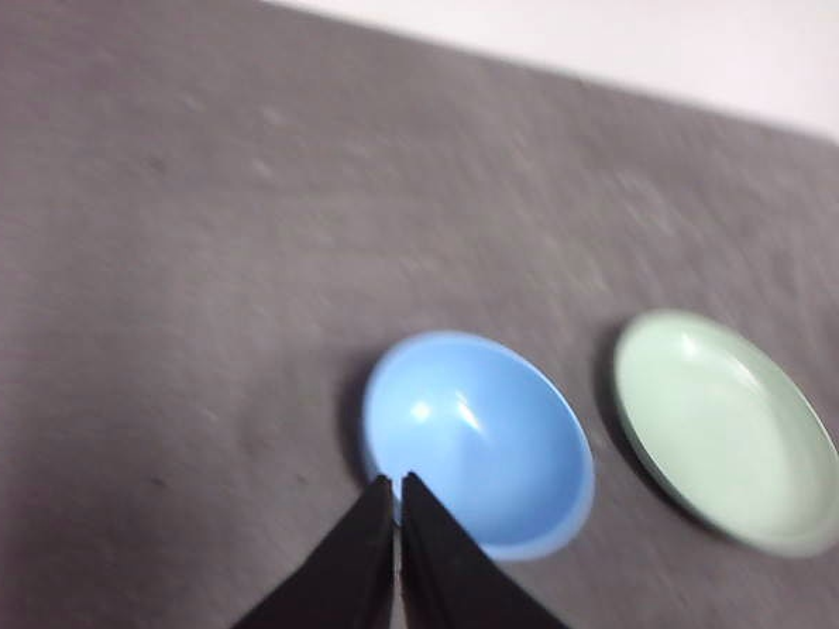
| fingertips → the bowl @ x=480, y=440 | 11 inches. |
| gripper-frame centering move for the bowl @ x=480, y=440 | 2 inches right, 5 inches down. |
